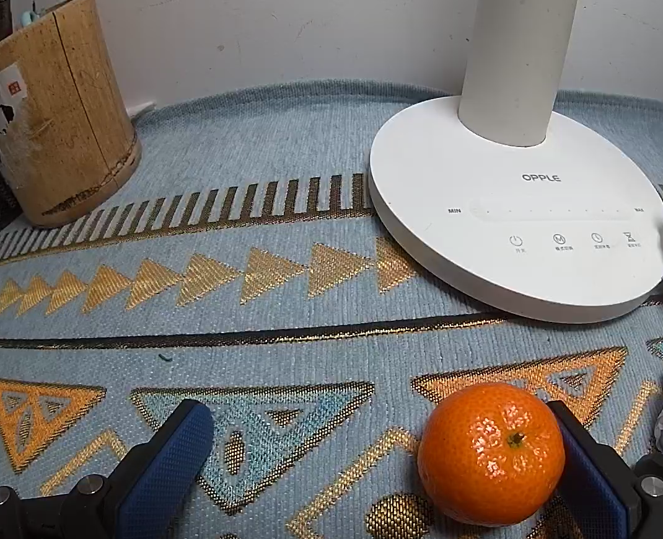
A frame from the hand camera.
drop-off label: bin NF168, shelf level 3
camera to the surface at <447, 17> distance pls
In mm, please. The surface at <447, 17> sits about 280 mm away.
i need the depth for the surface at <184, 288>
In mm, please. 219 mm, roughly.
What's the distance to the surface at <460, 349> from the camera position in mm? Estimated at 177 mm.
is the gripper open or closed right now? it's open
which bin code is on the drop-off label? the bin code is NF168.
Quick one: depth of the mandarin orange at <492, 454> in mm? 98 mm, roughly.
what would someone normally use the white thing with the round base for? it looks like a desk lamp, so it's normally used to light up a desk or table.
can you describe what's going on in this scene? a gripper is over a table covered in a blue-grey cloth with gold, orange and teal geometric patterns, with a small orange citrus fruit by its right finger. behind that there's the round white base of an opple lamp on the right and a wooden, bamboo-like holder on the left. a pale wall runs along the back.
